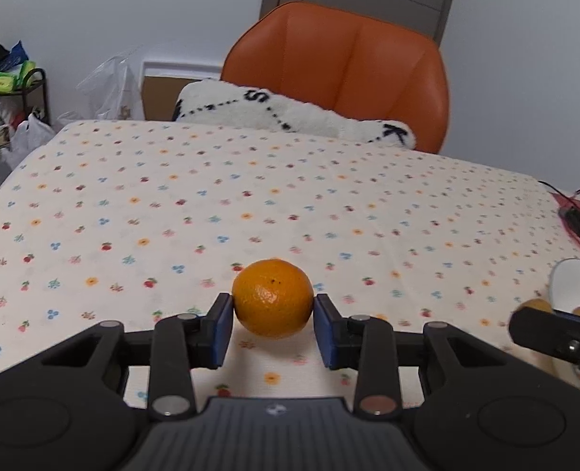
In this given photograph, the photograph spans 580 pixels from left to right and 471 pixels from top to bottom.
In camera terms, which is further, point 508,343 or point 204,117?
point 204,117

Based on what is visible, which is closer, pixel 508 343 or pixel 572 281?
pixel 508 343

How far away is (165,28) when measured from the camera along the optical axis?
50.26 inches

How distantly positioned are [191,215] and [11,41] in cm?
175.8

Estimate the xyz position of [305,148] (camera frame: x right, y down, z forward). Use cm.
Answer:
(1.8, -9.7, 38.6)

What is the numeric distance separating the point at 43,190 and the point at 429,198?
1.213 feet

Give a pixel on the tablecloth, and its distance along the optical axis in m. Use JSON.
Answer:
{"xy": [231, 205], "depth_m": 0.275}

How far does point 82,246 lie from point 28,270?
0.04 metres

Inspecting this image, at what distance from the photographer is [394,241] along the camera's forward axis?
28.1cm

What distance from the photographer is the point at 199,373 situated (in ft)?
0.53

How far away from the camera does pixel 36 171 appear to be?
0.26m

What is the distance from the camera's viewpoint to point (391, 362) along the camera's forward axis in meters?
0.08

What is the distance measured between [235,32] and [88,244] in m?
1.45

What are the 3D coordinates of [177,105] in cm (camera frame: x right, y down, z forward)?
(-22.5, -26.0, 65.0)

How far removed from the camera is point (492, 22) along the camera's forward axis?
1.08 meters

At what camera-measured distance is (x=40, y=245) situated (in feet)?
0.64

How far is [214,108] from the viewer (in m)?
0.63

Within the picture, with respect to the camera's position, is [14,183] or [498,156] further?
[498,156]

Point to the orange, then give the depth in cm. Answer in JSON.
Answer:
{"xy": [273, 298], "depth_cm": 14.7}
